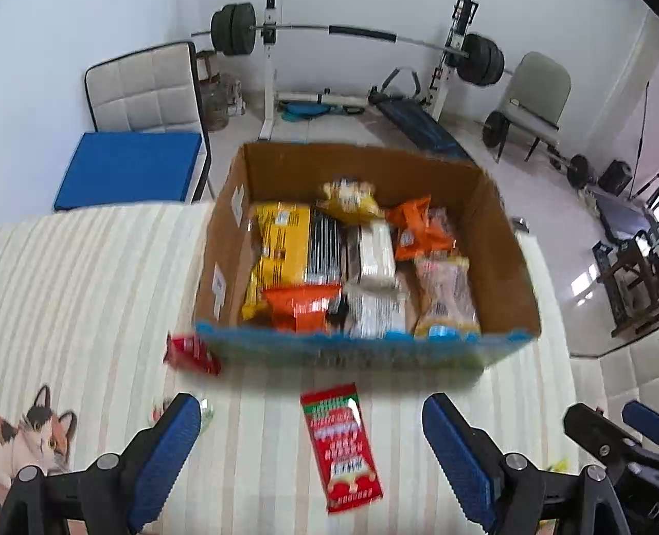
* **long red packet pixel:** [341, 448]
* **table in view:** Yes.
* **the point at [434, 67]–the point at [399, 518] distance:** 181.9 cm.
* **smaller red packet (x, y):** [192, 352]
